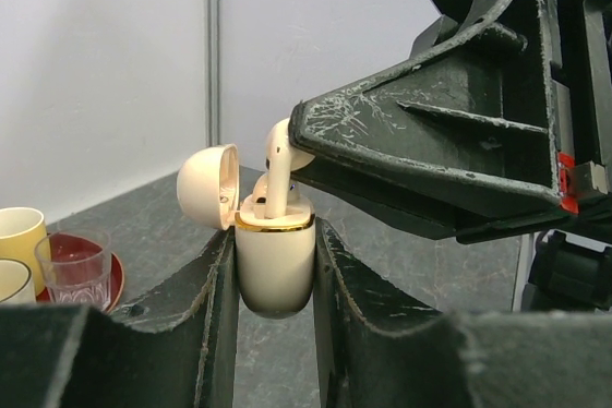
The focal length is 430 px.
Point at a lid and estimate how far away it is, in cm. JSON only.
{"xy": [207, 178], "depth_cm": 11.1}
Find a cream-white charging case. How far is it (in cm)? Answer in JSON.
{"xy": [275, 249], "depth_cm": 10.9}
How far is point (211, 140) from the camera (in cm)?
109.6
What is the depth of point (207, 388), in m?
0.074
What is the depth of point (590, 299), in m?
0.450
